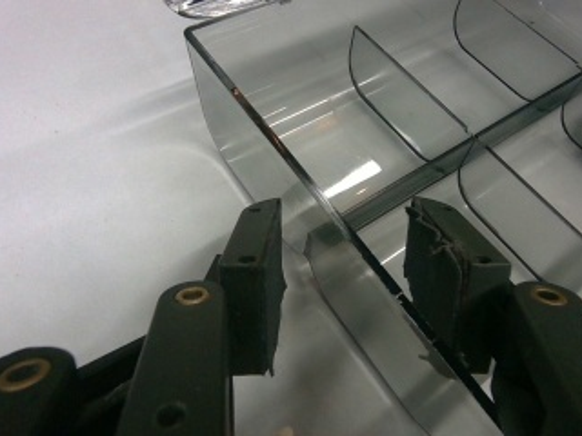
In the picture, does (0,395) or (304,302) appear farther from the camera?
(304,302)

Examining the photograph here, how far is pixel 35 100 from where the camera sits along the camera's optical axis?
0.144 m

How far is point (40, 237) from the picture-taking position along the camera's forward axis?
0.118 metres

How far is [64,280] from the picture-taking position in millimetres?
112

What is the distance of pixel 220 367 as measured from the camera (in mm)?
52

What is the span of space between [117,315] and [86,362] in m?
0.013

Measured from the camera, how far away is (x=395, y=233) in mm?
117

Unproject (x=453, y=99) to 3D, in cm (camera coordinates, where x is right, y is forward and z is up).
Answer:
(6.6, 15.7, 4.8)

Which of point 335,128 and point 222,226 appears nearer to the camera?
point 222,226

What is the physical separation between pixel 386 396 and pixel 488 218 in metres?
0.064

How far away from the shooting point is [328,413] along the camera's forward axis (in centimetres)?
9.9

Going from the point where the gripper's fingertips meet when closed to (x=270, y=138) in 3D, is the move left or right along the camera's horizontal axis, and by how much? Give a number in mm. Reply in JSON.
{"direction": "left", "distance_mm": 19}

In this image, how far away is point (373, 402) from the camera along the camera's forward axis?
0.331 ft

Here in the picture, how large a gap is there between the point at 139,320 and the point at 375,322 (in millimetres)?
64

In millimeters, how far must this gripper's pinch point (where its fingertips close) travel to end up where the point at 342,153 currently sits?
41

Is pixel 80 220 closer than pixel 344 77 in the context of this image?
Yes

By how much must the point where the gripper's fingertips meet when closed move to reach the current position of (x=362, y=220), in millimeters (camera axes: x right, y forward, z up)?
(7, 4, 7)

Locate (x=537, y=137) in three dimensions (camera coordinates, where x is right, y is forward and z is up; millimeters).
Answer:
(97, 149, 32)

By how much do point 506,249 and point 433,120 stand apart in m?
0.056

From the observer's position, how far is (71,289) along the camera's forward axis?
0.365 ft

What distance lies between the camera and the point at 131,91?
0.149 metres

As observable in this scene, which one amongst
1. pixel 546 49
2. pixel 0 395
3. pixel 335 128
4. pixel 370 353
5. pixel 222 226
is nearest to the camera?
pixel 0 395

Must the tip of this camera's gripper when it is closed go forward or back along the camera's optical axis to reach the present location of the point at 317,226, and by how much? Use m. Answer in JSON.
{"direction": "back", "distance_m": 0.030}

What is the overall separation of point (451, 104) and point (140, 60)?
12.5cm

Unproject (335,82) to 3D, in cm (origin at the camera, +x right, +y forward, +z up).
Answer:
(1.8, 15.7, 5.4)

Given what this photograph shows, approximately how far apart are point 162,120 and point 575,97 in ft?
0.539

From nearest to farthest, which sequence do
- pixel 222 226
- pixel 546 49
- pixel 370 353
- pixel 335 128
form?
pixel 370 353
pixel 222 226
pixel 335 128
pixel 546 49
